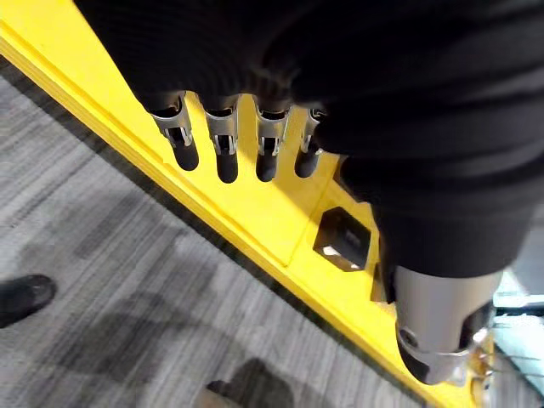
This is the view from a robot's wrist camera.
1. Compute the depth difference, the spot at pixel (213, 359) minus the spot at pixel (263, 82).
20.1in
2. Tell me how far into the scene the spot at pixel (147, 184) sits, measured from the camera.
23.3in
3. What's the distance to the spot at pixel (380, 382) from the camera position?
33.2in
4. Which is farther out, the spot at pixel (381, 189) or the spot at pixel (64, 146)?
the spot at pixel (64, 146)
